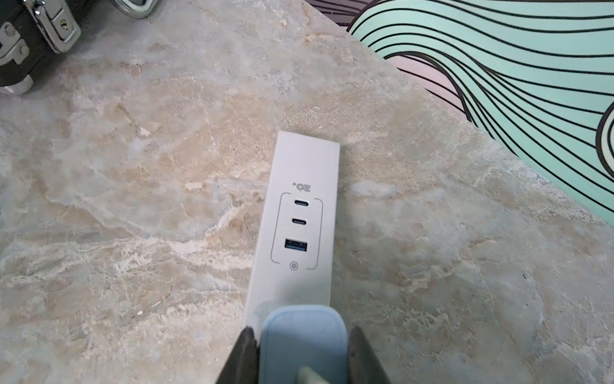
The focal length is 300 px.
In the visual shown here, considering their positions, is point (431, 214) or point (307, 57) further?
point (307, 57)

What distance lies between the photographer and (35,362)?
0.15 meters

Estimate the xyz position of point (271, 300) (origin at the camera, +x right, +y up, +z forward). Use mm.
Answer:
(-19, -53, 159)

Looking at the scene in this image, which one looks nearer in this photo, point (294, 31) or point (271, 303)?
point (271, 303)

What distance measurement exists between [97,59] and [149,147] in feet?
0.29

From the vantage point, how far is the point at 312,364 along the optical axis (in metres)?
0.09

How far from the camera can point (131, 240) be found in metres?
0.18

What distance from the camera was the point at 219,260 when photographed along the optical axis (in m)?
0.19

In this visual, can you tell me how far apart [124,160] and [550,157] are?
1.202 feet

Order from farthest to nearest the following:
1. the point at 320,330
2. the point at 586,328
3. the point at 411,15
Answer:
the point at 411,15 → the point at 586,328 → the point at 320,330

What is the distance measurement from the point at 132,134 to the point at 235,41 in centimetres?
12.3

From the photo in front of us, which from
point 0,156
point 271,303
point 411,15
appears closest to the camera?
point 271,303

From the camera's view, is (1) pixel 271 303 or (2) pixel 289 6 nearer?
(1) pixel 271 303

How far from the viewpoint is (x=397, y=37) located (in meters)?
0.30

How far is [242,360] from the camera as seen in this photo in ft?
0.27

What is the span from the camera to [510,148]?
0.31 meters

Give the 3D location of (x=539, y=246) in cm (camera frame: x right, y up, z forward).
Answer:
(18.7, -4.0, 24.9)

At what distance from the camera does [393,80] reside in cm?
29.1

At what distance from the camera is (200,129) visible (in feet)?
0.73

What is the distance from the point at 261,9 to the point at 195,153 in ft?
0.55

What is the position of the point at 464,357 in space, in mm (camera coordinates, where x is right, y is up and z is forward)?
(100, -98, 200)

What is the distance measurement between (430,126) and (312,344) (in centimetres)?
23.9

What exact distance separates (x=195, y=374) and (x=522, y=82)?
326 mm
